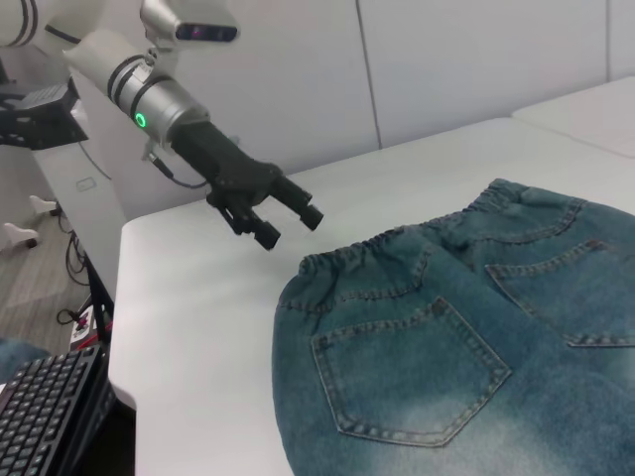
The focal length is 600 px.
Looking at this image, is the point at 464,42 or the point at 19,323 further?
the point at 19,323

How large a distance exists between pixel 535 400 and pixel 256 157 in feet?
1.970

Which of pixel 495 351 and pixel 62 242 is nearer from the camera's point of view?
pixel 495 351

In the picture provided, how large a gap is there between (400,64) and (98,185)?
1.180 meters

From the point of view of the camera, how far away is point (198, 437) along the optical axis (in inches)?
17.06

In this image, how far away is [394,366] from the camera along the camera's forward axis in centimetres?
46.0

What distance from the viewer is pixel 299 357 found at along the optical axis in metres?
0.486

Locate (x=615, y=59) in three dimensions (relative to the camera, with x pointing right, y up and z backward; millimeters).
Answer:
(467, 288, -971)

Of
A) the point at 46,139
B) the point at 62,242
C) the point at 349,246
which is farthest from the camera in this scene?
the point at 62,242

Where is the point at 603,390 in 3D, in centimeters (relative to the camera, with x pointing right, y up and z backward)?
(17.7, -9.6, -38.5)

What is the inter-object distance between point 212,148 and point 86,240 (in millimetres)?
1449

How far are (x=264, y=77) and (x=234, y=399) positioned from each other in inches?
20.43

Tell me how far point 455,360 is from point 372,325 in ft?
0.278

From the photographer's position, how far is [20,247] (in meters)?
3.278

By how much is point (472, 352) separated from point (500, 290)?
86 mm

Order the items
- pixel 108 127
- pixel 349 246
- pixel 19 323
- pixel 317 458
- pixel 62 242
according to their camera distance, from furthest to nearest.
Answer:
pixel 62 242 > pixel 19 323 > pixel 108 127 > pixel 349 246 > pixel 317 458

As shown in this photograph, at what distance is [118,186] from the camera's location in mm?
879

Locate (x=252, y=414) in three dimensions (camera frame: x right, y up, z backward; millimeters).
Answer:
(-52, -128, -443)

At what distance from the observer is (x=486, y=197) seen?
25.89 inches

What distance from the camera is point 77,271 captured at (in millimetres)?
2767

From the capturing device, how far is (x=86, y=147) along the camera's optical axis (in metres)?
1.721

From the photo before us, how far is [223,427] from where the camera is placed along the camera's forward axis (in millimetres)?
437

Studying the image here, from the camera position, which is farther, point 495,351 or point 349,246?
point 349,246
